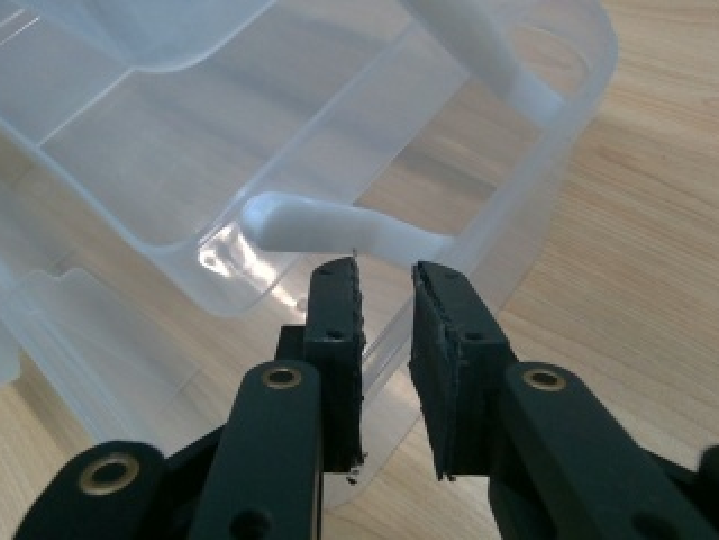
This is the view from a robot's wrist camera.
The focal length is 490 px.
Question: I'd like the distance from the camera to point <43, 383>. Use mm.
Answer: approximately 236 mm

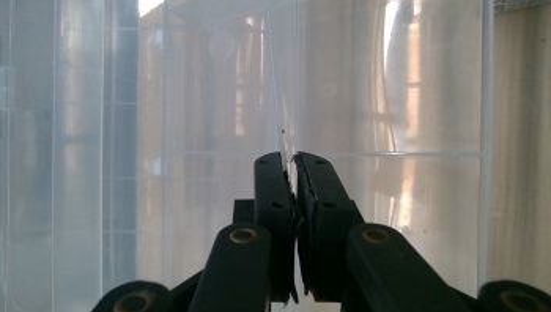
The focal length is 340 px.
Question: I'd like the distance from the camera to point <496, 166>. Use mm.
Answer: approximately 248 mm

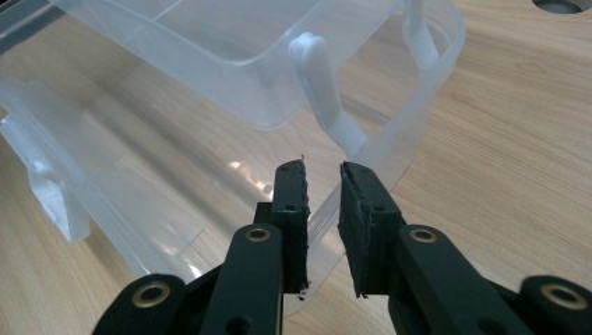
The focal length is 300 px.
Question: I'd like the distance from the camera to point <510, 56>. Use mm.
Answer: approximately 257 mm

